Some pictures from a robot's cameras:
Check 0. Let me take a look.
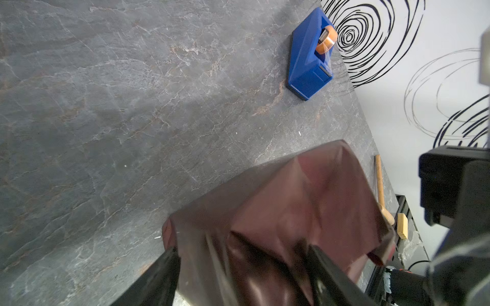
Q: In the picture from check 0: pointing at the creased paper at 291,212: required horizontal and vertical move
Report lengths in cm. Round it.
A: right by 3, up by 2
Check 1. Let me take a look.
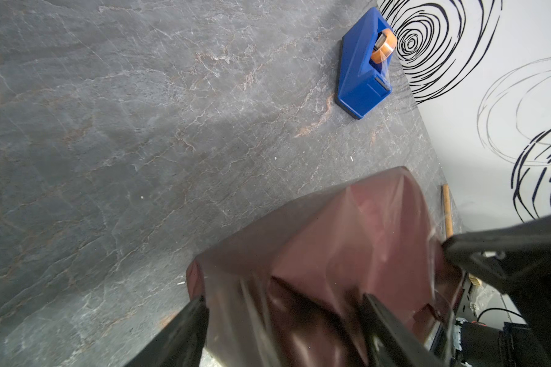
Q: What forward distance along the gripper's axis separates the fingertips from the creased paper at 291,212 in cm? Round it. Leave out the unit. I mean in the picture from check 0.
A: 1
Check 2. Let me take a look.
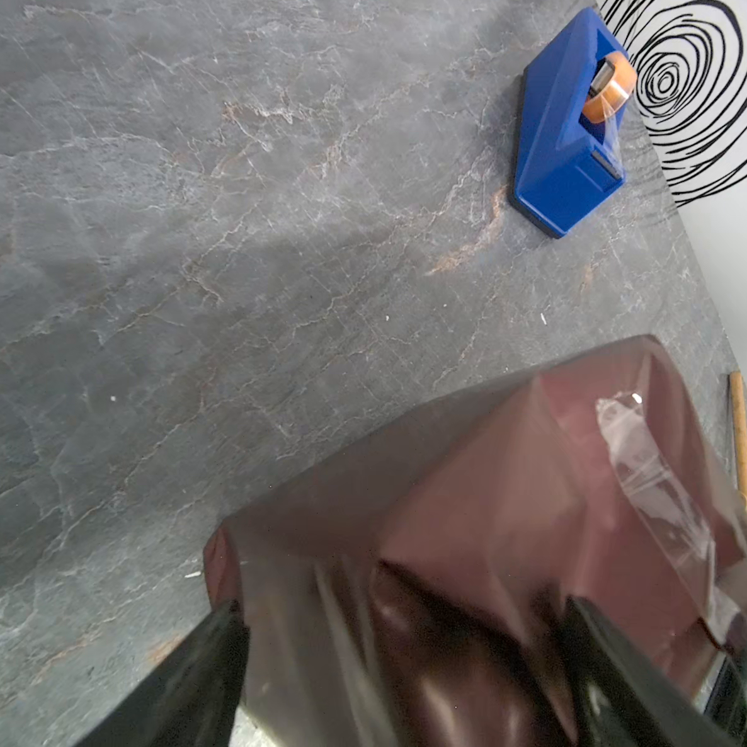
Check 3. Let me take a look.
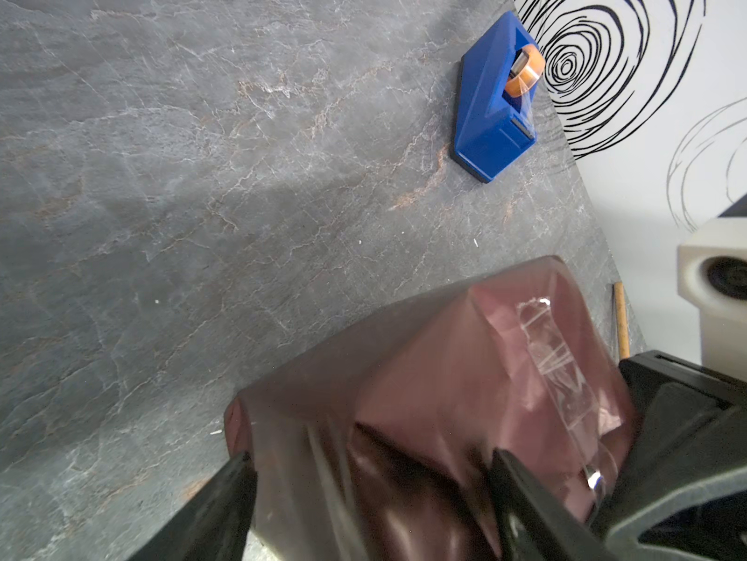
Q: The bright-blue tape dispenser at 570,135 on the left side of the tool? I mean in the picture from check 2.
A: no
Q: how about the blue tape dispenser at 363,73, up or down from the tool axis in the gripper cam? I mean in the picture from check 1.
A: up
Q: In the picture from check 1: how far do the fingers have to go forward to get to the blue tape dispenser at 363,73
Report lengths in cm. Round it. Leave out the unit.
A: 28
